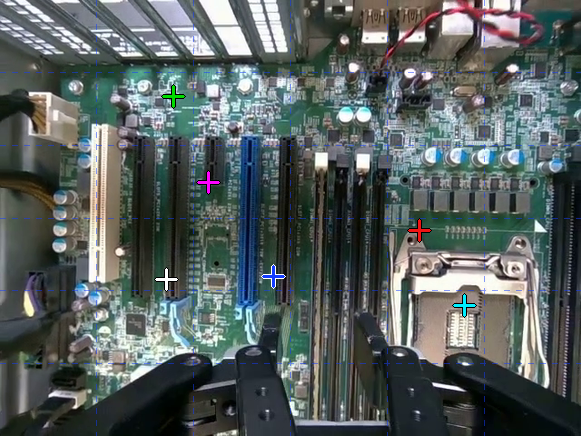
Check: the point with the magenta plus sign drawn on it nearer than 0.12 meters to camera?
No
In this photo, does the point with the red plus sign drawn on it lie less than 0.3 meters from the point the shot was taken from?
Yes
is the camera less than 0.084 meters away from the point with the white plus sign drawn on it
No
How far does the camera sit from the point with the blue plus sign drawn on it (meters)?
0.198
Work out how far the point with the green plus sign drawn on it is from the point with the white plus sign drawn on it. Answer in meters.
0.102
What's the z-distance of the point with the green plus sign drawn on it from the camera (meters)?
0.201
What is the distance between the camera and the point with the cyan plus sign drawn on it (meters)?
0.187
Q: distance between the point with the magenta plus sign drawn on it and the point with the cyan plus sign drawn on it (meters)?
0.151
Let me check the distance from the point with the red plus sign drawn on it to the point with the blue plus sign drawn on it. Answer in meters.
0.083
